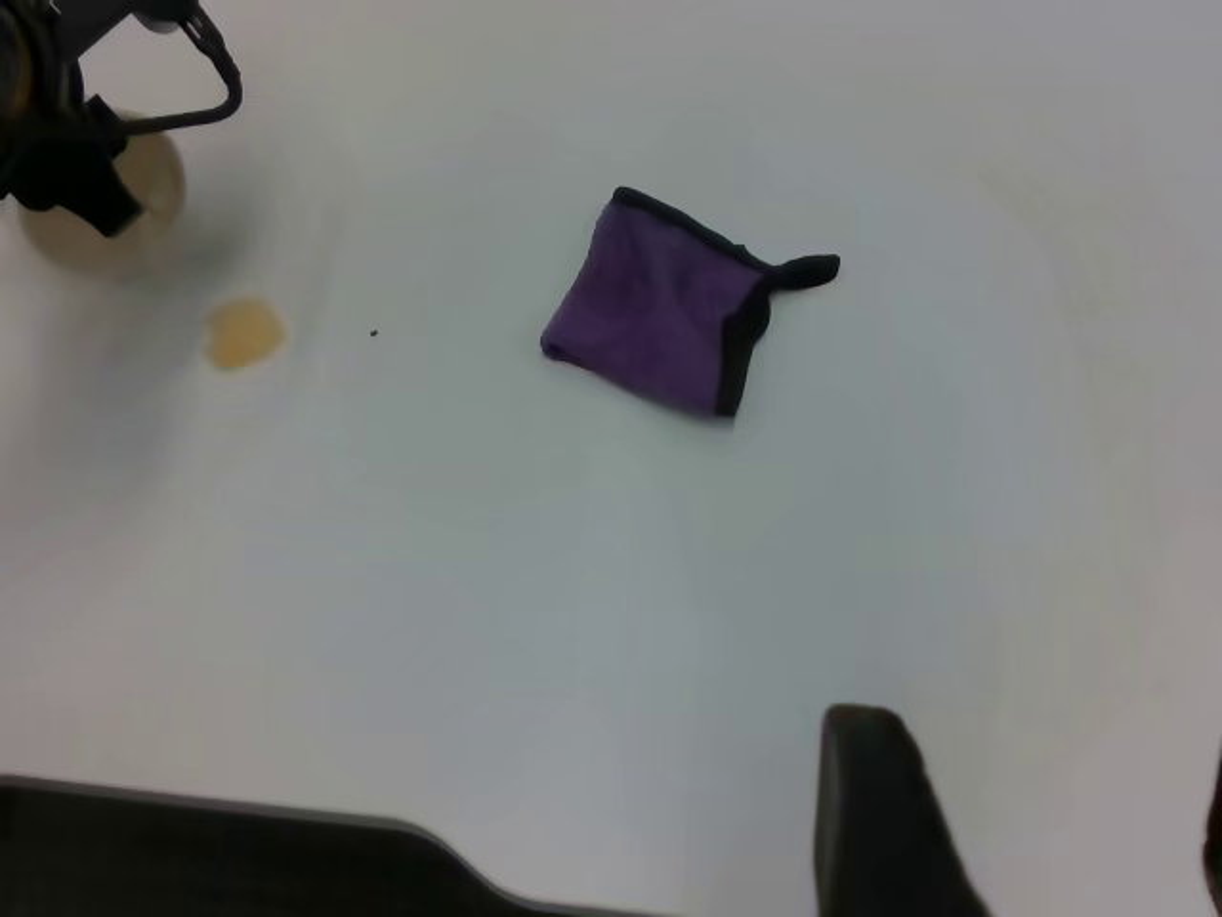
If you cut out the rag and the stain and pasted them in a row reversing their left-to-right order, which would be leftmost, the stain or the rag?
the rag
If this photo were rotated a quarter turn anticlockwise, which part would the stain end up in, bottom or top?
bottom
